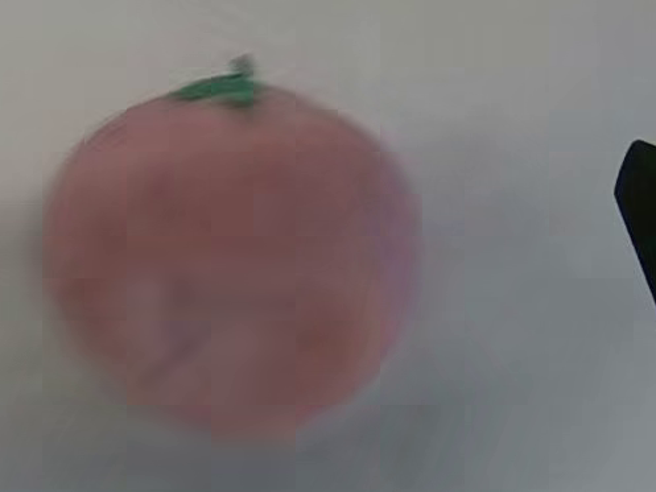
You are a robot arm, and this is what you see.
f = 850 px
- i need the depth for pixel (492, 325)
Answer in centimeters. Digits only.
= 18.4
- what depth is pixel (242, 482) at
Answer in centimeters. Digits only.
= 16.9
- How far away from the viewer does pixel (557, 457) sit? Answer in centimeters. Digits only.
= 19.0
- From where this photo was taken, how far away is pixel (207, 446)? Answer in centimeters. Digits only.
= 16.7
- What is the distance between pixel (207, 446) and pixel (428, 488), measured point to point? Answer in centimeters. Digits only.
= 4.7
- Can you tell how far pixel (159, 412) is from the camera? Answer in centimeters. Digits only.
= 16.3
